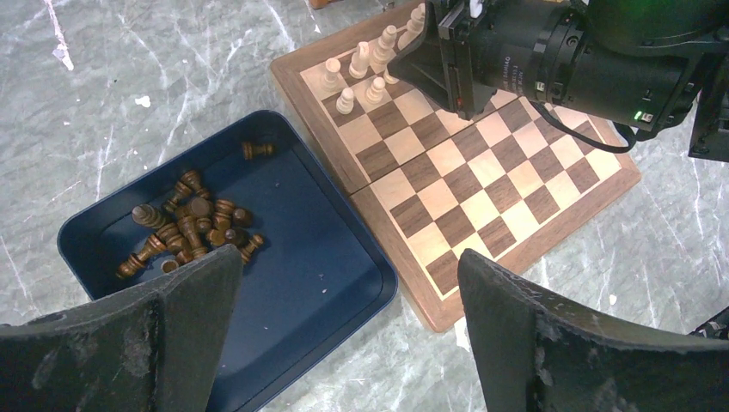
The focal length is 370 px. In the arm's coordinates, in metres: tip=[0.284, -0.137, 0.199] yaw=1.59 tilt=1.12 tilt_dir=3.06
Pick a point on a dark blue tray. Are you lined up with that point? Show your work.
Dark blue tray: at (320, 281)
Spot straight below the gripper: (314, 274)
Gap right in the image ≈ 0.005 m
Gap up in the image ≈ -0.006 m
Image right, in the arm's axes = (cos(yaw), sin(yaw)) = (cos(1.59), sin(1.59)) = (-0.019, 1.000)
Image up, in the arm's axes = (-sin(yaw), cos(yaw)) = (-1.000, -0.019)
Move = gap right × image right + gap up × image up = 0.005 × (-0.019, 1.000) + (-0.006) × (-1.000, -0.019) = (0.006, 0.005) m
Goal = tip + move = (0.284, -0.137) + (0.006, 0.005) = (0.290, -0.132) m
Distance to move = √(0.006² + 0.005²) = 0.008 m
Lined up (within 0.02 m)? 0.008 < 0.02, so yes
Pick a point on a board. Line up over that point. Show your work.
Board: at (489, 184)
Spot straight below the gripper: (314, 274)
Gap right in the image ≈ 0.163 m
Gap up in the image ≈ 0.086 m
Image right, in the arm's axes = (cos(yaw), sin(yaw)) = (cos(1.59), sin(1.59)) = (-0.019, 1.000)
Image up, in the arm's axes = (-sin(yaw), cos(yaw)) = (-1.000, -0.019)
Move = gap right × image right + gap up × image up = 0.163 × (-0.019, 1.000) + 0.086 × (-1.000, -0.019) = (-0.089, 0.161) m
Goal = tip + move = (0.284, -0.137) + (-0.089, 0.161) = (0.195, 0.024) m
Distance to move = √((-0.089)² + 0.161²) = 0.184 m
Lined up already (within 0.02 m)? 0.184 ≥ 0.02, so no
